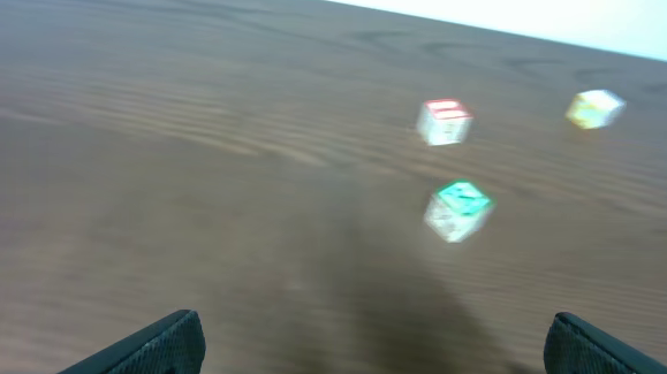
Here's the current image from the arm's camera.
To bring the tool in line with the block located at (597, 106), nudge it right.
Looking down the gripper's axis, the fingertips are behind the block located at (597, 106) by 0.327 meters.
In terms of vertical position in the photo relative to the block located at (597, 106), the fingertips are further down.
